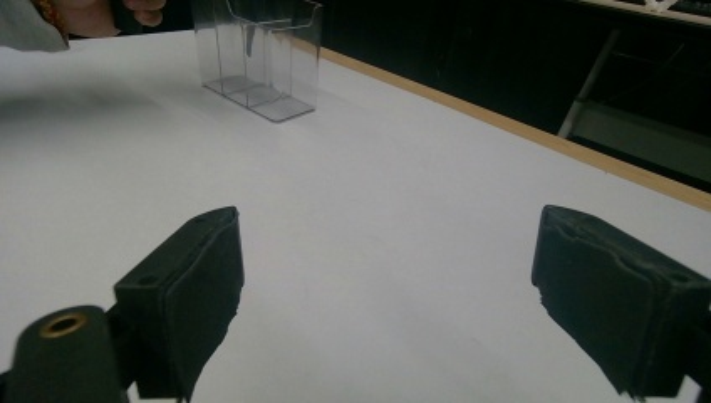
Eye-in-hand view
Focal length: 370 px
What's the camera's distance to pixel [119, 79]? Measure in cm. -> 38.9 centimetres
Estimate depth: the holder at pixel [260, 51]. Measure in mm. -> 321 millimetres
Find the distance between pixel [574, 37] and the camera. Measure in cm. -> 144.2 centimetres
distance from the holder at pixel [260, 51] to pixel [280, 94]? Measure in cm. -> 4.4 centimetres
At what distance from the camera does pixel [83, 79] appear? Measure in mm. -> 377 millimetres
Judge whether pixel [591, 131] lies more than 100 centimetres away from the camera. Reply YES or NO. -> YES
